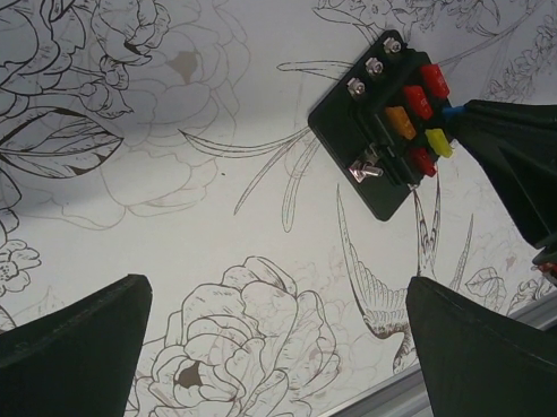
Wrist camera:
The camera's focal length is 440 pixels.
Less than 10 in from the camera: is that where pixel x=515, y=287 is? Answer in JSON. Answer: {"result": false}
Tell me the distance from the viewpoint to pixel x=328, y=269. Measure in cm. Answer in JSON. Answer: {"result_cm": 26.1}
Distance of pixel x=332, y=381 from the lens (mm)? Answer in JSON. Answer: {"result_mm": 288}
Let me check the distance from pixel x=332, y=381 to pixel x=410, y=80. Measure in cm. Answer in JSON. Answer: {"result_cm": 19.3}
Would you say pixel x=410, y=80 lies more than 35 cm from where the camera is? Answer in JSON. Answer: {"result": false}
